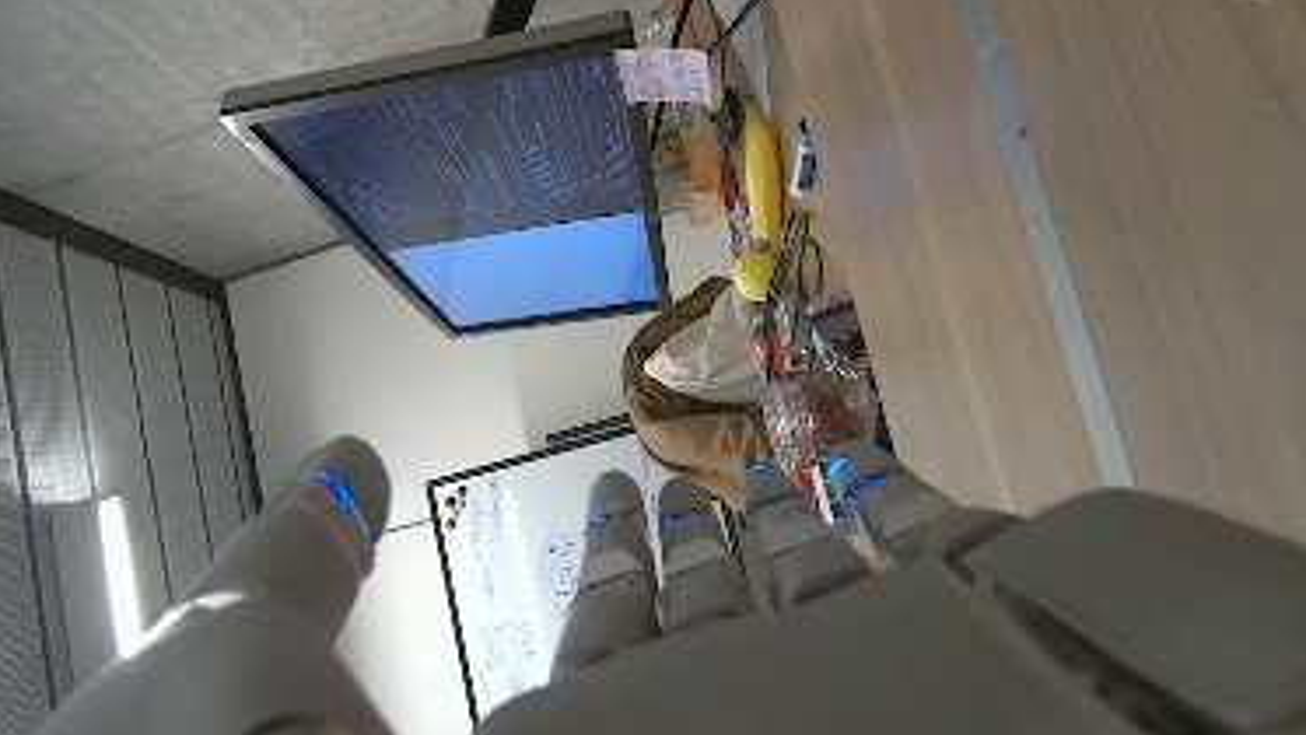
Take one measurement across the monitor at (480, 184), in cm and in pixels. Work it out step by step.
Physical span ≈ 36.1 cm
Edges: (321, 208), (650, 159)
Apparent span = √((650 - 321)² + (208 - 159)²) = 333 px
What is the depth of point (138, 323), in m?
2.098
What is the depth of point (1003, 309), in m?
0.291
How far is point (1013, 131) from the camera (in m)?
0.252
